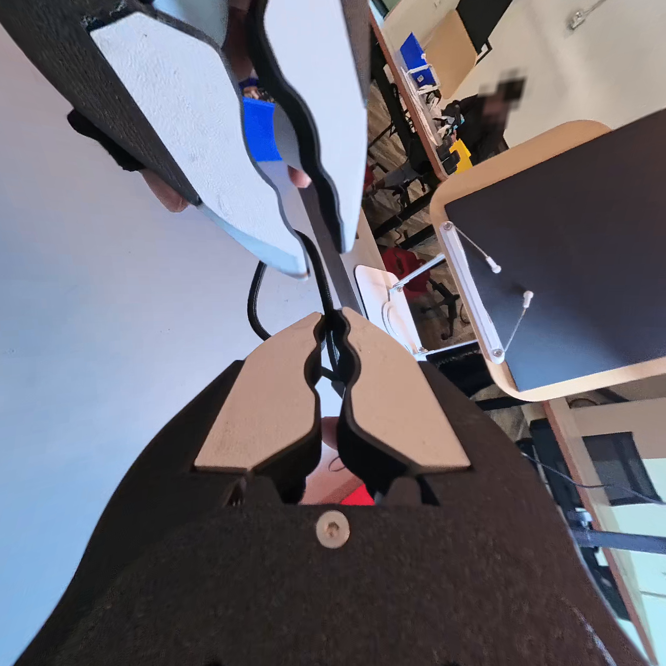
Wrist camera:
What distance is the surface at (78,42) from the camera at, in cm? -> 6.4 cm
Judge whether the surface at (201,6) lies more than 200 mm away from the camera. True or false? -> false
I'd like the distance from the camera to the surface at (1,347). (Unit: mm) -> 166 mm
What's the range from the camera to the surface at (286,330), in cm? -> 11.1 cm
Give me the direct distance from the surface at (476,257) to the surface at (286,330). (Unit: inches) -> 14.9 in
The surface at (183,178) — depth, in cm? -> 8.6 cm
